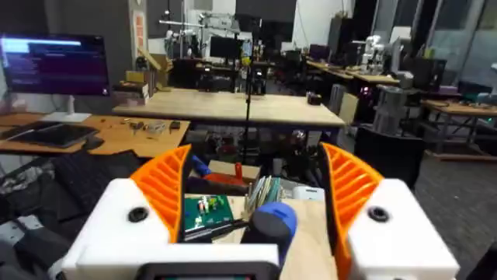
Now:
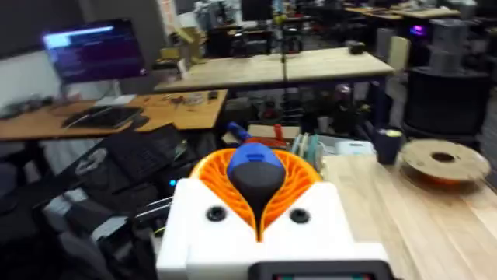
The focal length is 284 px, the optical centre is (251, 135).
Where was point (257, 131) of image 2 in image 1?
[218, 167]
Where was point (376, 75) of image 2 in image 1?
[329, 127]
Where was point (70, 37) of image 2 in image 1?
[30, 45]
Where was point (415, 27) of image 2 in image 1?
[364, 88]
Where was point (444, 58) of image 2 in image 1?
[386, 119]
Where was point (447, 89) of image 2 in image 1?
[389, 147]
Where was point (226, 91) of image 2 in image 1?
[188, 123]
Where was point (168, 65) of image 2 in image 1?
[131, 88]
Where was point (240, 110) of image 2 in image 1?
[198, 142]
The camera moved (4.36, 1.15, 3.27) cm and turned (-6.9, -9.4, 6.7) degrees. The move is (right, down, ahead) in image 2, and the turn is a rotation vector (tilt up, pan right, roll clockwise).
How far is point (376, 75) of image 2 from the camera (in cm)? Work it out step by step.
Same point in image 1: (329, 127)
Lens distortion: small
Corrected for the turn = (329, 127) rotated by (6.9, 9.4, -6.7) degrees = (380, 78)
Disparity in x = 380 − 376 = 4 px, too small to triangulate
Depth by eye ≈ 213.7 cm
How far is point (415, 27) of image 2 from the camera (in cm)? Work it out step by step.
Same point in image 1: (364, 88)
Lens distortion: small
Corrected for the turn = (364, 88) rotated by (6.9, 9.4, -6.7) degrees = (418, 29)
Disparity in x = 418 − 415 = 3 px, too small to triangulate
Depth by eye ≈ 401.7 cm
